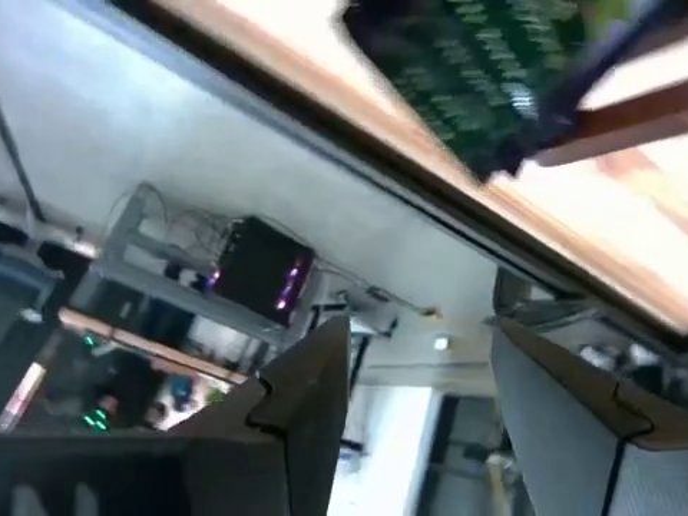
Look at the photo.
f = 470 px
point (615, 422) or point (231, 353) nearer to camera
A. point (231, 353) B. point (615, 422)
B
camera to point (45, 248) distance pls
A. 1.09 m B. 1.95 m C. 3.48 m D. 6.20 m
C
Need the closer of point (678, 396) and point (70, 270) to the camera.
A. point (70, 270) B. point (678, 396)
B
How far is point (678, 396) to point (70, 270)?
A. 16.59 m B. 7.95 m C. 3.81 m
C
